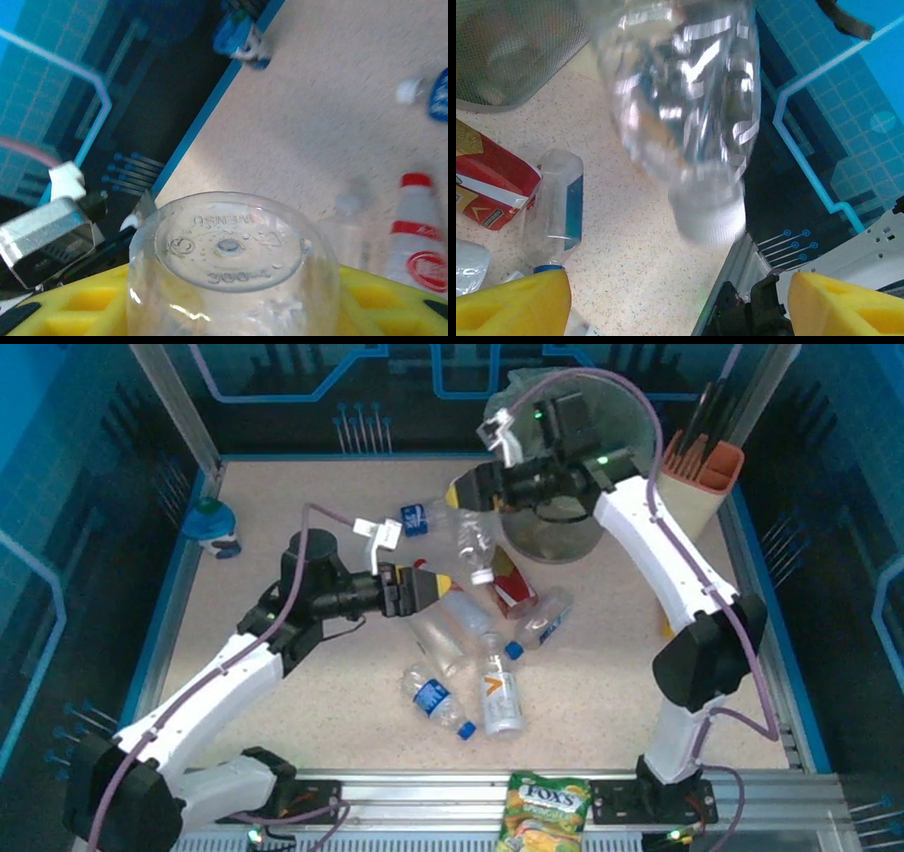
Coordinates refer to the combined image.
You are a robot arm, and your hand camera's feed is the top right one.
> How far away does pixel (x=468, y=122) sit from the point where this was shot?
Approximately 35.5 cm
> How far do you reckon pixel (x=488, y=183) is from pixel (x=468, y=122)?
Approximately 12.9 cm
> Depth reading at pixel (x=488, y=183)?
Approximately 27.4 cm
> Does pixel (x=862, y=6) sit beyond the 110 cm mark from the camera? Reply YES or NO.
NO
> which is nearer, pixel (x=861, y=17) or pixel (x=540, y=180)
Pixel (x=540, y=180)
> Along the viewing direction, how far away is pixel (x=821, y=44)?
Approximately 61.8 cm
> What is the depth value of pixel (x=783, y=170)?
Approximately 71.8 cm
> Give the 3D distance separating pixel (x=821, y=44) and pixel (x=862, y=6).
Approximately 9.4 cm
